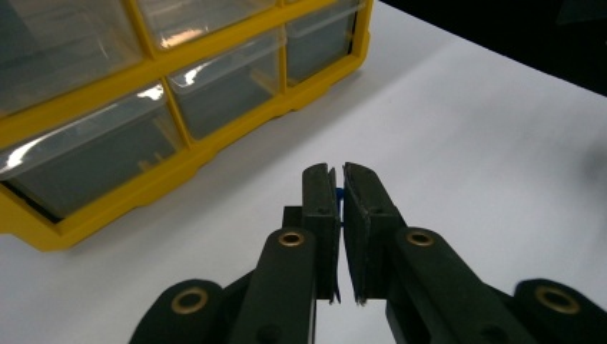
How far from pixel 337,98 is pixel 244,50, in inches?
Approx. 5.9 in.
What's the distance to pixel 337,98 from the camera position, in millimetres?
Approx. 379 mm.
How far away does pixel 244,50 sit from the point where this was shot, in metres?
Approx. 0.261 m.
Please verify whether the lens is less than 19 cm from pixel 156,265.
No.
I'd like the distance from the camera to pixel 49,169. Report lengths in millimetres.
Approx. 214 mm.
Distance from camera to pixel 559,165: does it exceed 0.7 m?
No.
